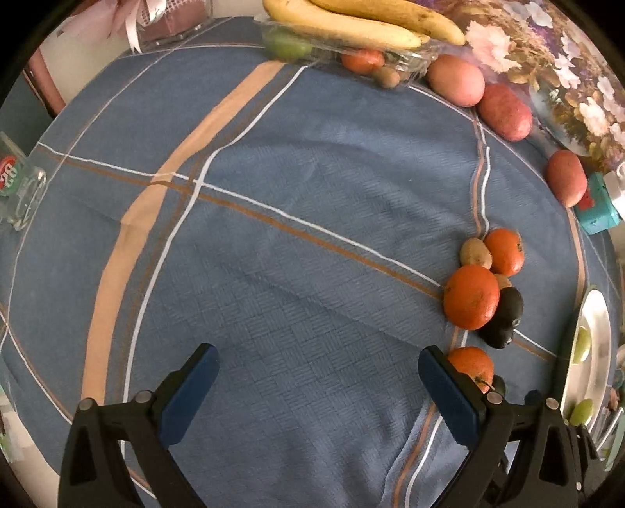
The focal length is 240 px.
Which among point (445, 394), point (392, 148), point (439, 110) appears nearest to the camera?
point (445, 394)

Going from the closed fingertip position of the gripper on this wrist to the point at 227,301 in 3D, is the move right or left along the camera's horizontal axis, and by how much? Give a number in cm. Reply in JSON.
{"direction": "left", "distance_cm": 4.8}

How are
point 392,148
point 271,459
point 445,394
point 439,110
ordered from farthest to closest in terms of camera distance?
point 439,110 → point 392,148 → point 271,459 → point 445,394

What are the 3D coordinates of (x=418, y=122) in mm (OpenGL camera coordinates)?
(92, 136, -171)

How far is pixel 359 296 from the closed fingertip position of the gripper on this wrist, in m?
0.033

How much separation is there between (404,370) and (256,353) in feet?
0.277

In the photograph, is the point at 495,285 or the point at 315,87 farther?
the point at 315,87

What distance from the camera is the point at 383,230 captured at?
142mm

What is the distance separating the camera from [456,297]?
0.117 meters

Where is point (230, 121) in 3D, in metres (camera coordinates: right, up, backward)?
(-0.068, 0.120, -0.152)

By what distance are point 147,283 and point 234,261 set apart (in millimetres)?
59

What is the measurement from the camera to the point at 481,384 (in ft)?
0.335

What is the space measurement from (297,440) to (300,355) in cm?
5.1

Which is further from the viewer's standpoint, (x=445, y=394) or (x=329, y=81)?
(x=329, y=81)

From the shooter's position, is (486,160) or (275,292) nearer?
(275,292)

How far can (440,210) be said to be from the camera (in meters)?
0.152

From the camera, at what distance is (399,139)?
0.162m

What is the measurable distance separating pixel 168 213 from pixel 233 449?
14.8 cm

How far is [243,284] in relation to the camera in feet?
0.415

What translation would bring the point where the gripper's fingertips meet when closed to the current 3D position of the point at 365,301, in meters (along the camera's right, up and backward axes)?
(0.028, 0.019, -0.001)

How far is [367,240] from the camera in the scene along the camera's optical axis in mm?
139

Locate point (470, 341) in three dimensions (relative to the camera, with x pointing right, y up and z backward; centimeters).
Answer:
(10.5, -4.6, -13.4)

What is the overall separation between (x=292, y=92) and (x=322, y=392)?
230 millimetres

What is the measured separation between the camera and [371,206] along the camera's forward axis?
0.474 feet

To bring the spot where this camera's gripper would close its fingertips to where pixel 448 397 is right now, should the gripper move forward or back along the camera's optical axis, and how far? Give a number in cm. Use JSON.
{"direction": "back", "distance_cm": 5.7}

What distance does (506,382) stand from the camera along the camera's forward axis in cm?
13.0

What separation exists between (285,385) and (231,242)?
0.085 m
